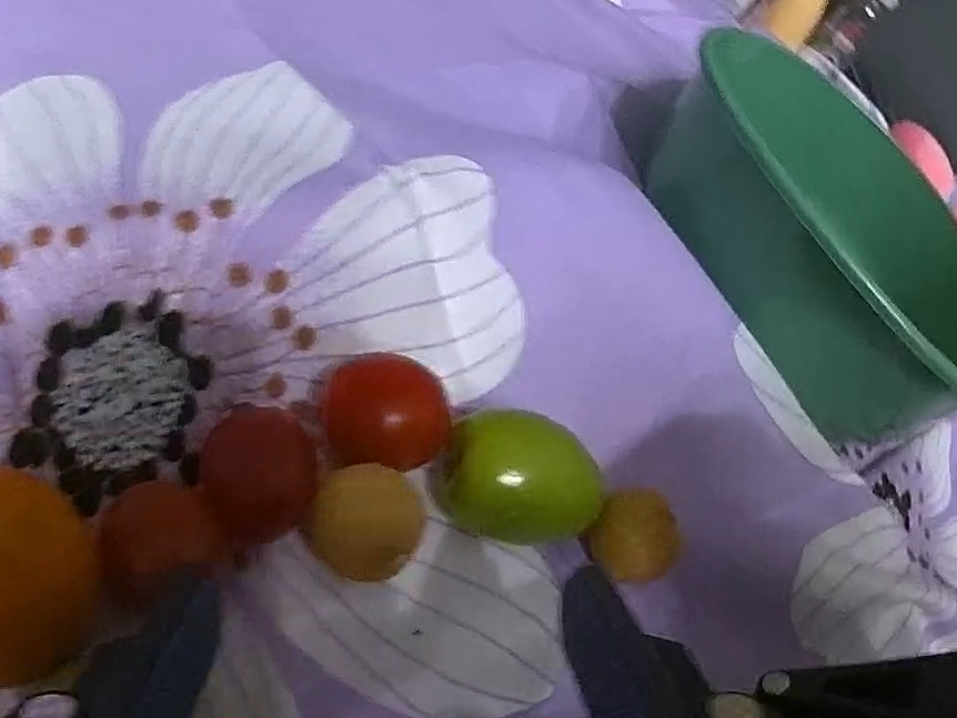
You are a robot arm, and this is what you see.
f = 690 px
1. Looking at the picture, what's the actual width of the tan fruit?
About 1.0 inches.
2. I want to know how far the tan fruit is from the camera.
5.7 inches.
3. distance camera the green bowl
Approximately 6.8 inches.
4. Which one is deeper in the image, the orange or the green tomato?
I'd go with the green tomato.
